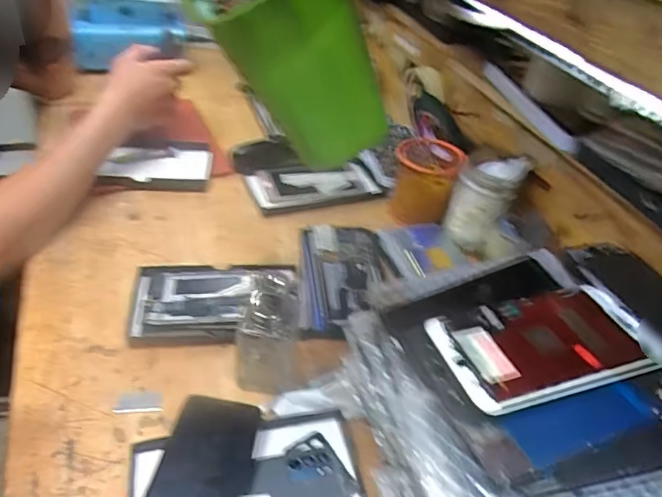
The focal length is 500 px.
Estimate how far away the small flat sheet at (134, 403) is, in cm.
45.6
